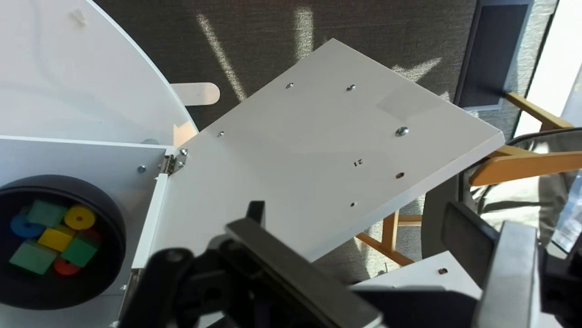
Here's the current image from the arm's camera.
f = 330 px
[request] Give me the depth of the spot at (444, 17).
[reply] 135.9 centimeters
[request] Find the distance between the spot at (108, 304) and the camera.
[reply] 47.2 centimeters
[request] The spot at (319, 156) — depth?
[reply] 24.9 centimeters
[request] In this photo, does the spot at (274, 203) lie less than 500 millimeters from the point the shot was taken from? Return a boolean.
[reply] true
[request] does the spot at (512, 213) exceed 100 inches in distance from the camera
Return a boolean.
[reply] false
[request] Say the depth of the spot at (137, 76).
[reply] 46.7 centimeters
